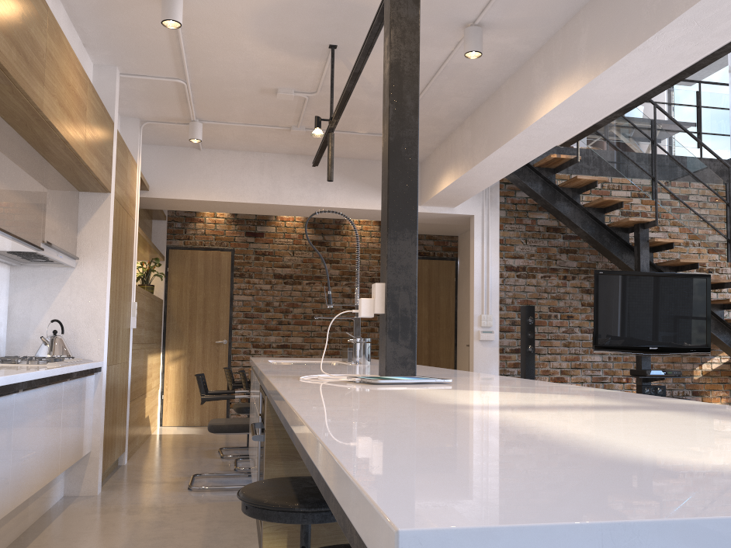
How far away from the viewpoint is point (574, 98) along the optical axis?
3.94m

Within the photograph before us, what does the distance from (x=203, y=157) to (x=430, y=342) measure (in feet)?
12.2

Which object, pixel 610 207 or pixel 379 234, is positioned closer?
pixel 610 207

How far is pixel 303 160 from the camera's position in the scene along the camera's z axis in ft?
22.6

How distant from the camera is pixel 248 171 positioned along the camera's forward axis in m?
6.77

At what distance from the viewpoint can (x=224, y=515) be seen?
400 cm

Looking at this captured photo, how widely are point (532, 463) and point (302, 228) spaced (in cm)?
806

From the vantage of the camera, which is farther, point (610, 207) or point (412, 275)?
point (610, 207)

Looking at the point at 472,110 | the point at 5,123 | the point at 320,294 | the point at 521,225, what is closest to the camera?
the point at 5,123

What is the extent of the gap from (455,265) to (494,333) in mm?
2018

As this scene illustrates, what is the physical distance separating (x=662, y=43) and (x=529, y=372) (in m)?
4.03

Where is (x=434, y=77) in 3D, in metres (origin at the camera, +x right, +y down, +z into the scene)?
(0.48, -1.36, 4.78)

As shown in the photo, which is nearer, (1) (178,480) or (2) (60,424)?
(2) (60,424)

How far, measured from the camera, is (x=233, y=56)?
4.54m

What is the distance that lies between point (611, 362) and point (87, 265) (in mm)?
5309

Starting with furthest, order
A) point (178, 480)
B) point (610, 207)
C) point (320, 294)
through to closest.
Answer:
1. point (320, 294)
2. point (610, 207)
3. point (178, 480)

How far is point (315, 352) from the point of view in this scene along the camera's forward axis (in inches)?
334

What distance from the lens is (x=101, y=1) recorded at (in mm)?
3844

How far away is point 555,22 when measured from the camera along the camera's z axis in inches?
157

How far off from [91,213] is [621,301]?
15.0 feet

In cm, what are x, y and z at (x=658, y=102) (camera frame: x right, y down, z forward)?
(331, -194, 777)

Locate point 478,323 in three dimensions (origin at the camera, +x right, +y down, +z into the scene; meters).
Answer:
(1.16, 0.51, 7.05)

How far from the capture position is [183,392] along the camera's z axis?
8.14 metres
